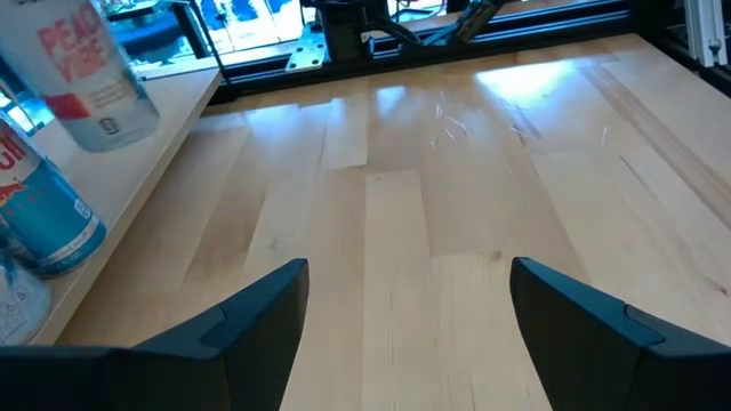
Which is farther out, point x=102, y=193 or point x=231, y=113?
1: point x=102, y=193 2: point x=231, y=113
2
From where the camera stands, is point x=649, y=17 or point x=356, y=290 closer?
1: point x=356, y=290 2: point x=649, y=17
1
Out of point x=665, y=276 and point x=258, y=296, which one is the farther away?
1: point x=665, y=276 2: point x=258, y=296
1
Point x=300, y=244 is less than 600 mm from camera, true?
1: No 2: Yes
2
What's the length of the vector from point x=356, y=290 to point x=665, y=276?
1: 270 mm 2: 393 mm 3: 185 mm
3
